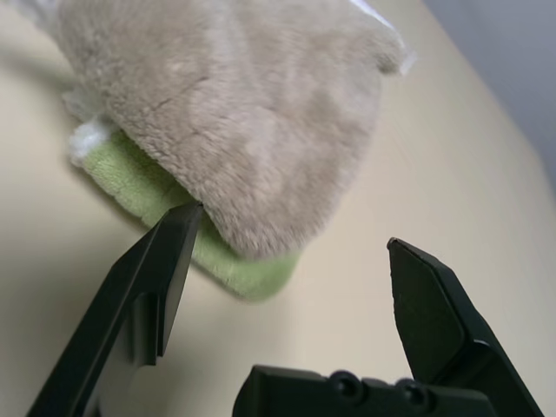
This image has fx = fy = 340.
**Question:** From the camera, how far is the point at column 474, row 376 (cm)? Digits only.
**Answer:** 8.0

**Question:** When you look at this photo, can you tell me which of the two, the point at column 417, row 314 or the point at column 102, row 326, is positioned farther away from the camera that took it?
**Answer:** point at column 417, row 314

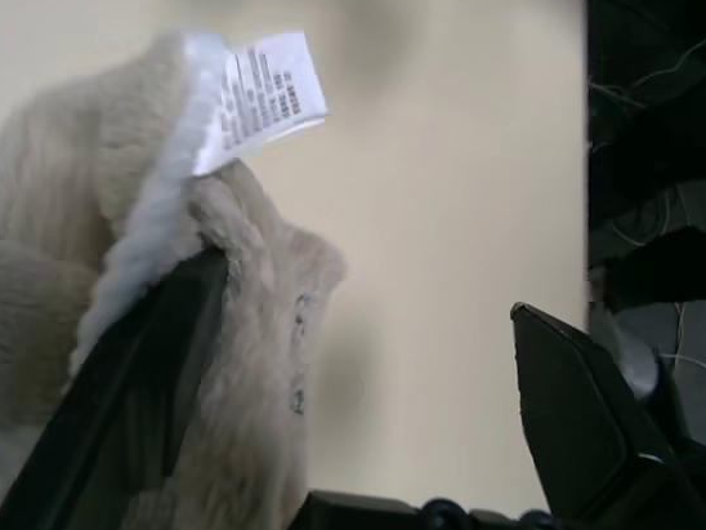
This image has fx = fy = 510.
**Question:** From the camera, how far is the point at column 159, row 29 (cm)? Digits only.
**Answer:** 26.3

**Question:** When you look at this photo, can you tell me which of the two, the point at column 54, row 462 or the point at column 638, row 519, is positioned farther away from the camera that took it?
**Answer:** point at column 638, row 519

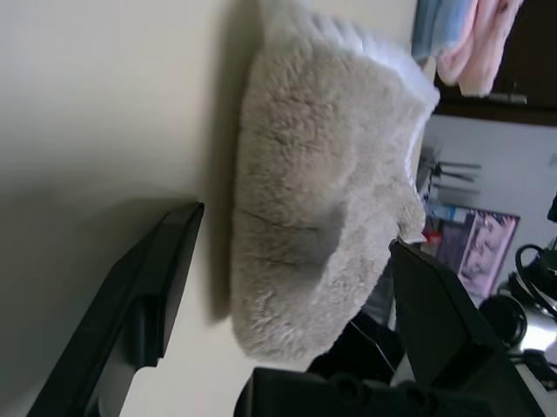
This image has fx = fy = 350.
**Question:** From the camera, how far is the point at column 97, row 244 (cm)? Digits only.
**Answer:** 9.6

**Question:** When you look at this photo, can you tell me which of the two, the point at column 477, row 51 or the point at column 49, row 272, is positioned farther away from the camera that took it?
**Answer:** point at column 477, row 51

